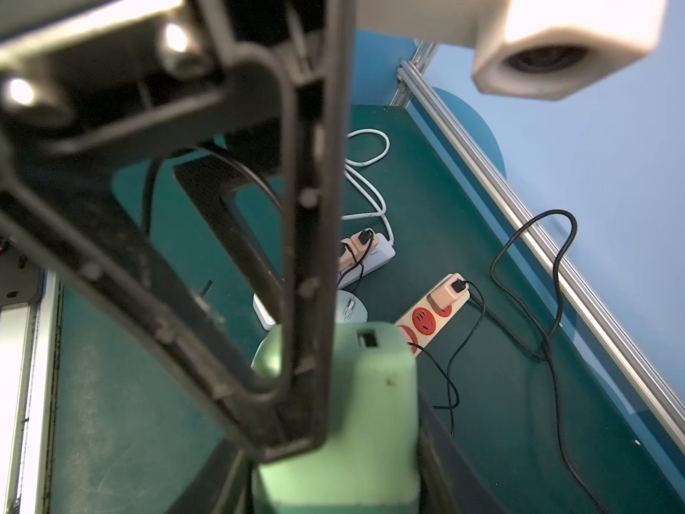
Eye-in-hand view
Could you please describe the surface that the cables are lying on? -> They are lying on a dark green, flat surface with a metal rail along one side.
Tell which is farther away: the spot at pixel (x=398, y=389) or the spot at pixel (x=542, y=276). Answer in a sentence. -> My answer is the spot at pixel (x=542, y=276).
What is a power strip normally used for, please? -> Supplying electricity to several devices
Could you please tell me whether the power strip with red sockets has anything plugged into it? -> Yes, a plug or adapter is plugged in at one end of it.
